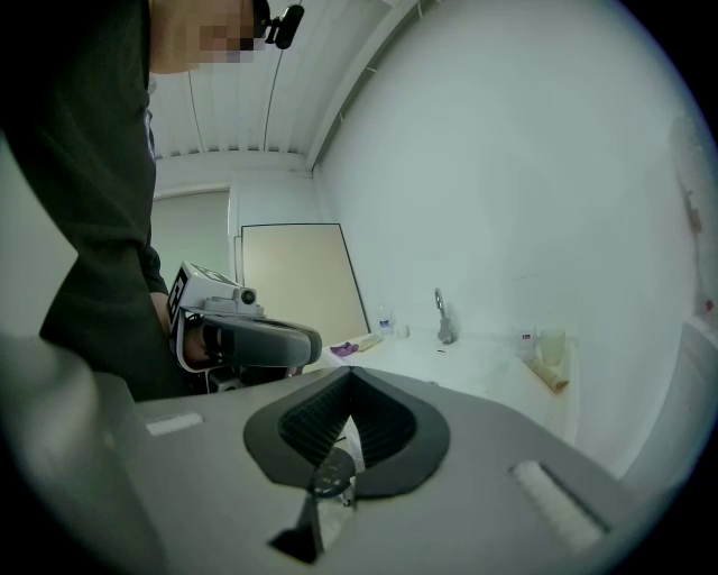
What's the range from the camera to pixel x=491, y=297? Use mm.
562 mm

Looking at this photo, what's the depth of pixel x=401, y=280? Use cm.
100.5 cm

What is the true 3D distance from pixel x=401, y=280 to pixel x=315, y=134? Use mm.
1890 mm

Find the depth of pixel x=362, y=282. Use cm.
138.5 cm

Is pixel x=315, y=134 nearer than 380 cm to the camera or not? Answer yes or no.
yes

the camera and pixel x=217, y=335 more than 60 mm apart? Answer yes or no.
yes

